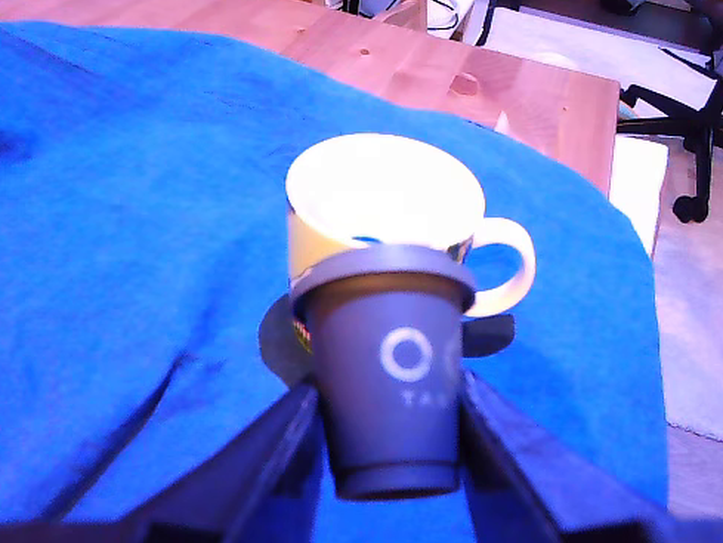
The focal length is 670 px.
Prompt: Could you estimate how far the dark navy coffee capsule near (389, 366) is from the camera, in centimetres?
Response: 11.0 centimetres

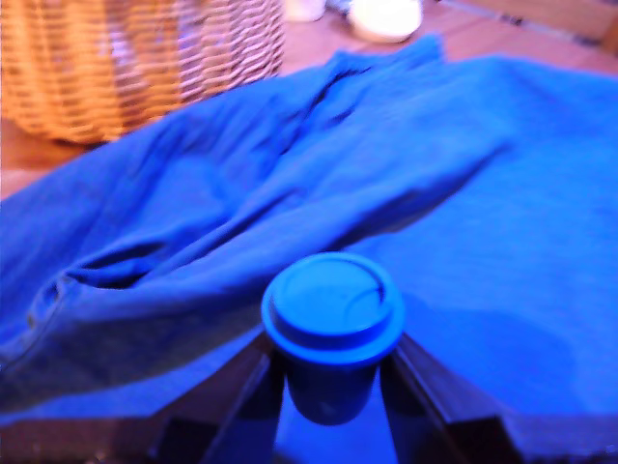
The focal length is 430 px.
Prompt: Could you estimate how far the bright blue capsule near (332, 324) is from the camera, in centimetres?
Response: 9.2 centimetres

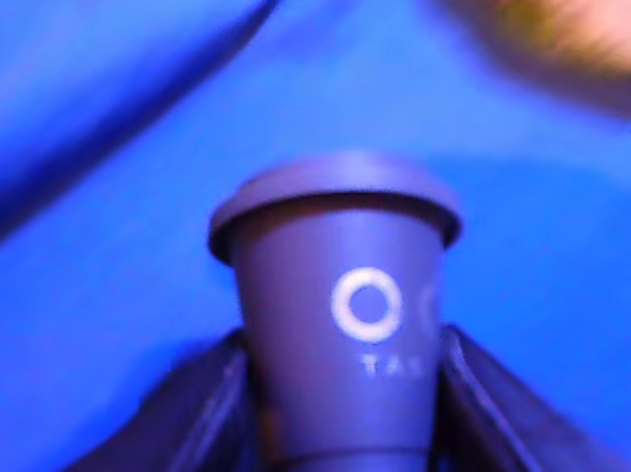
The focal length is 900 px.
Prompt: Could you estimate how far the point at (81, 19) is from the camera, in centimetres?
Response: 18.9 centimetres

